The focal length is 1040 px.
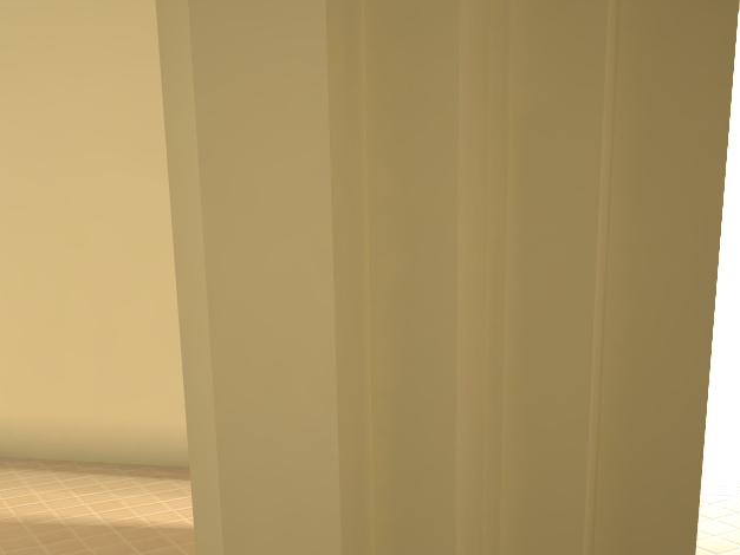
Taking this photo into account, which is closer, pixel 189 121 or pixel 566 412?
pixel 189 121

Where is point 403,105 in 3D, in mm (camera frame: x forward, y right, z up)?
(2957, 90, 450)

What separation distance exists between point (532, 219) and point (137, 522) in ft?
19.1

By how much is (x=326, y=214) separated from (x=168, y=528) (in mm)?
6184

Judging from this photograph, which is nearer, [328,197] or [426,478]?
[328,197]

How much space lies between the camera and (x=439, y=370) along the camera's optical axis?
2.99 metres

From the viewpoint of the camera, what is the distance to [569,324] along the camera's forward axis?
12.0 ft

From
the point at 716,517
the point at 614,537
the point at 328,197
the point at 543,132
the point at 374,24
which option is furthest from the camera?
the point at 716,517

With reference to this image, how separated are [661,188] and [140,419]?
6.97 m

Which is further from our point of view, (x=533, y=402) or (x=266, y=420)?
(x=533, y=402)

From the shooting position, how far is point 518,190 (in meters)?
3.66

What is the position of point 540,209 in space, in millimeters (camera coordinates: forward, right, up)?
(3641, 578, 221)

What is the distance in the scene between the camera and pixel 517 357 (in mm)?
3701

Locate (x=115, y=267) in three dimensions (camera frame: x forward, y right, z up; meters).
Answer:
(10.16, -2.45, 0.09)

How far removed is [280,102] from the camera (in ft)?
8.79

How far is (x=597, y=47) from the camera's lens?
356 cm

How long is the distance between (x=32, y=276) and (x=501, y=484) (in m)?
7.73

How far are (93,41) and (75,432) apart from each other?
370 cm

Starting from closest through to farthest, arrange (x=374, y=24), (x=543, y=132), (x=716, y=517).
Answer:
(x=374, y=24), (x=543, y=132), (x=716, y=517)

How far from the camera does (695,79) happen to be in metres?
4.43

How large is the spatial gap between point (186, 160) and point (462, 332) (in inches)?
37.2

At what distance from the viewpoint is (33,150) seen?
10258 millimetres

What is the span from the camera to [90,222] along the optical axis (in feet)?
33.4
